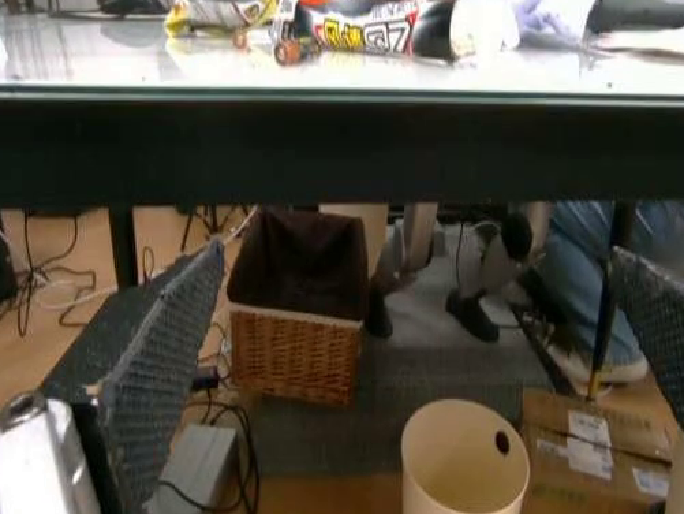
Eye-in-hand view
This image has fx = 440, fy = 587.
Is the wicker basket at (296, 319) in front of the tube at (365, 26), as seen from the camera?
no

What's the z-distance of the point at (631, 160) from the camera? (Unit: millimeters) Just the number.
227

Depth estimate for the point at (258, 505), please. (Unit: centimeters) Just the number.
103.4

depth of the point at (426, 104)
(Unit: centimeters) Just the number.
21.0

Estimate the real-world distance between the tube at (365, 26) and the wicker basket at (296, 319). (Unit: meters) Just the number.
0.751

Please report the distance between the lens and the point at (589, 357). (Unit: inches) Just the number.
52.6

